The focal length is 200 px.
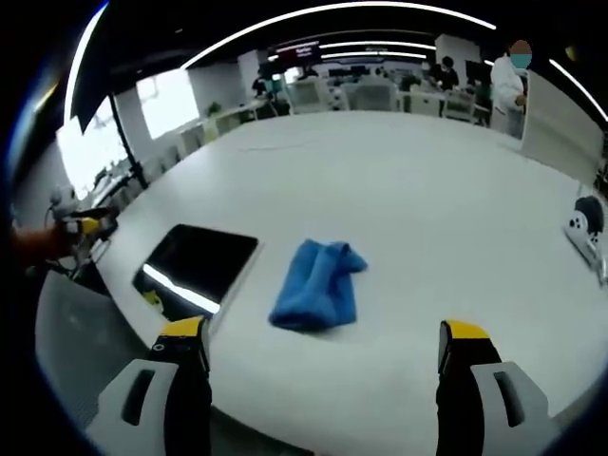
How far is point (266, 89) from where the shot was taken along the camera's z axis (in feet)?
11.105

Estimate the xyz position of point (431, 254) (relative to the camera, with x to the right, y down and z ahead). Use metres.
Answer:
(0.140, 0.026, 0.210)

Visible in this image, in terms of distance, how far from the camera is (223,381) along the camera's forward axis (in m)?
0.135

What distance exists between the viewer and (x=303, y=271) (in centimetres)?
20.4

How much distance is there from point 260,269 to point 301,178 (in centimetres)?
22.2

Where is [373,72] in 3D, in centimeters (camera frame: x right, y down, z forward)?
(141.8, -383.3, 354.3)

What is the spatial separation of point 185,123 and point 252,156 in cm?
502.8

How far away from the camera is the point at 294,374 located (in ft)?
0.460

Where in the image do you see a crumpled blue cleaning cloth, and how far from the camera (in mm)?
(314, 287), 170 mm

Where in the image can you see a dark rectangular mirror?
(198,268)

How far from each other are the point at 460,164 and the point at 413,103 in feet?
8.157

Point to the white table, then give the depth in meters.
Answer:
(427, 199), 0.285 meters

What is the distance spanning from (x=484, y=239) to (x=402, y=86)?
10.026 ft

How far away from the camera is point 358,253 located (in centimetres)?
23.0

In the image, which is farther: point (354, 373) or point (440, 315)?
point (440, 315)

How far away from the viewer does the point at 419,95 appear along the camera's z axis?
1.939 meters

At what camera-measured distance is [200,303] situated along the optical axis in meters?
0.199

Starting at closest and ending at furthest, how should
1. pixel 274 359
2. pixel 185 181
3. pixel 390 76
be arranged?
pixel 274 359
pixel 185 181
pixel 390 76

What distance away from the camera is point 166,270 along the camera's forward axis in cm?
24.9

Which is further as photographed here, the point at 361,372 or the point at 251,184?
the point at 251,184
